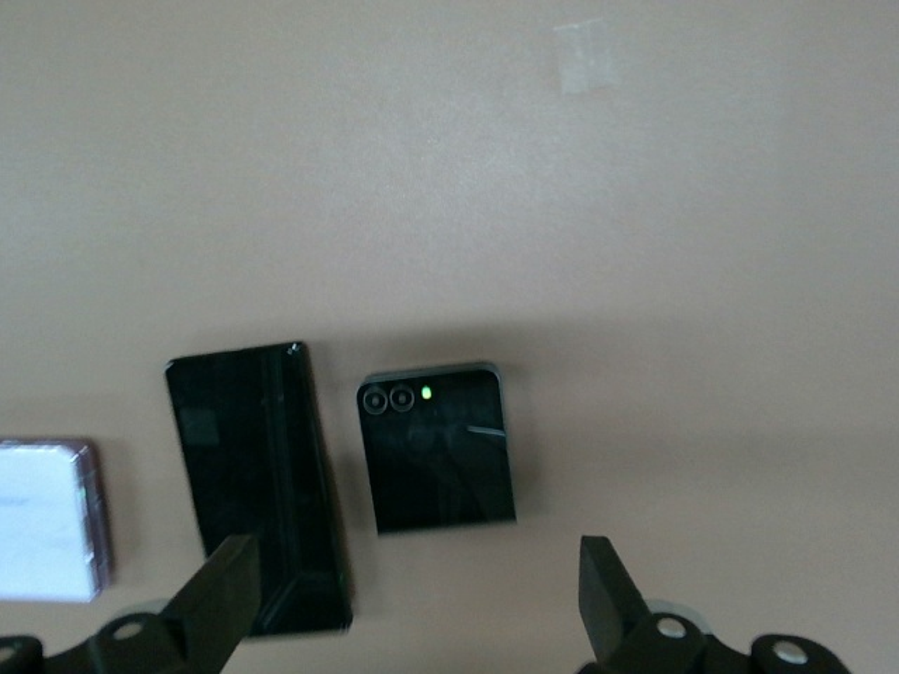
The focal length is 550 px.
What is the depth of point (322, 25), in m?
0.25
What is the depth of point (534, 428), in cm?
28.0
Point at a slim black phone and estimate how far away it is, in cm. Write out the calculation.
Location: (431, 421)
Endpoints: (426, 369), (443, 526)
Span in pixels = sqrt((443 - 426)^2 + (526 - 369)^2) = 158 px
Real span: about 8.2 cm
Depth = focal length * real span / span in pixels = 550 * 8.2 / 158 = 28.5 cm
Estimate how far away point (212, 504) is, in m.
0.28
